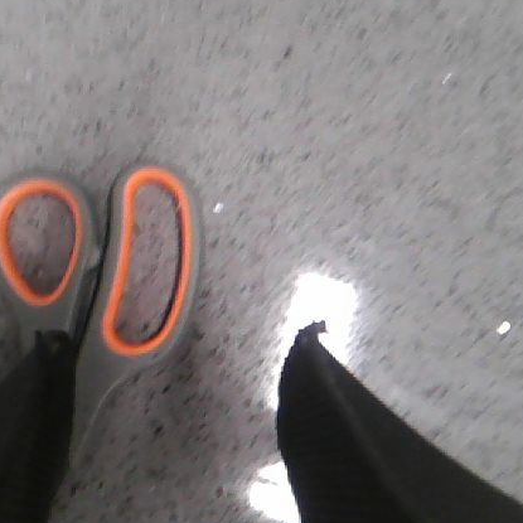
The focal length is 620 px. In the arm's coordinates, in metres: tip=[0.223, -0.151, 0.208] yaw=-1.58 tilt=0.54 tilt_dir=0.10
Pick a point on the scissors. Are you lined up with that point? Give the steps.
Scissors: at (82, 308)
Going straight down, the gripper lands at: (187, 347)
Gap right in the picture ~ -0.037 m
Gap up in the picture ~ 0.013 m
Picture right, in the arm's axes = (cos(yaw), sin(yaw)) = (cos(-1.58), sin(-1.58)) = (-0.009, -1.000)
Picture up, in the arm's axes = (-sin(yaw), cos(yaw)) = (1.000, -0.009)
Move = gap right * picture right + gap up * picture up = -0.037 * (-0.009, -1.000) + 0.013 * (1.000, -0.009) = (0.013, 0.037) m
Goal = tip + move = (0.223, -0.151) + (0.013, 0.037) = (0.236, -0.114) m
Distance to move = sqrt(0.013**2 + 0.037**2) = 0.039 m
Lined up (within 0.02 m)? 0.039 >= 0.02, so no
